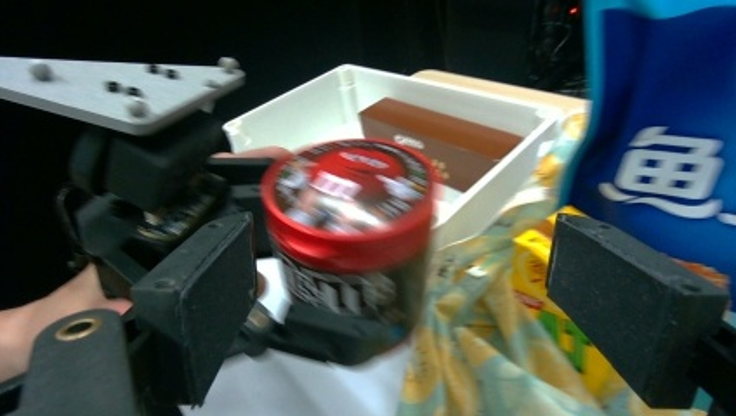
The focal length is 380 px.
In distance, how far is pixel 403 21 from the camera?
1.448 meters

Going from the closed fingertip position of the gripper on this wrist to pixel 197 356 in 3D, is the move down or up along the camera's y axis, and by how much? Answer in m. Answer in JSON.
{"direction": "down", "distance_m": 0.020}

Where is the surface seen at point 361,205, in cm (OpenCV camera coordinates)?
(-0.2, -0.1, 12.5)

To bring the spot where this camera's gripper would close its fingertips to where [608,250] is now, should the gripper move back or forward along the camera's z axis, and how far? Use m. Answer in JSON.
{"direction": "back", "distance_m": 0.036}

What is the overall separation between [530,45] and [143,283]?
1768 millimetres

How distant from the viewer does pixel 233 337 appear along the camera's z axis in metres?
0.082

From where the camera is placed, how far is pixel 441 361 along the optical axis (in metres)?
0.220

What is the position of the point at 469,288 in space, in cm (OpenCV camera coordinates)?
(6.5, 5.1, 23.8)

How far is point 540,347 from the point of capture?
19.5 cm

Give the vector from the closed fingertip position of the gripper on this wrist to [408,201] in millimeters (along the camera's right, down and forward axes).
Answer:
(5, -8, 15)

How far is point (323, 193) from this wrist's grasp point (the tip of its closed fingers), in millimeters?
32

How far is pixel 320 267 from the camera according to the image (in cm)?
12.4

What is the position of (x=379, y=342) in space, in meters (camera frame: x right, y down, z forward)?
(0.004, 0.049, 0.137)

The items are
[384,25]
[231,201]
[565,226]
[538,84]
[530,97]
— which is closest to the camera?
[565,226]

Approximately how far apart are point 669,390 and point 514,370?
0.116 metres

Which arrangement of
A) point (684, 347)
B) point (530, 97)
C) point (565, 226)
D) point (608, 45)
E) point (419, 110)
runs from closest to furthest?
point (684, 347) → point (565, 226) → point (608, 45) → point (419, 110) → point (530, 97)

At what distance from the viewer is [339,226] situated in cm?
11.9

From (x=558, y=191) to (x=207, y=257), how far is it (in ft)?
0.613

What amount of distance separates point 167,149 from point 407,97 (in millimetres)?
346

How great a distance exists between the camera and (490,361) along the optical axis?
0.627 feet

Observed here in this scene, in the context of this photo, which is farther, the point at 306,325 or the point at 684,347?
the point at 306,325

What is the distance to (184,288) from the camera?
6.4 cm

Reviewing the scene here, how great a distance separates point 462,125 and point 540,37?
1.655 m

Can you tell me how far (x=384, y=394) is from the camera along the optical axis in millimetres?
249

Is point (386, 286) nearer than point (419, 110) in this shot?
Yes

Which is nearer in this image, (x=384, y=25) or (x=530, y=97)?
(x=530, y=97)
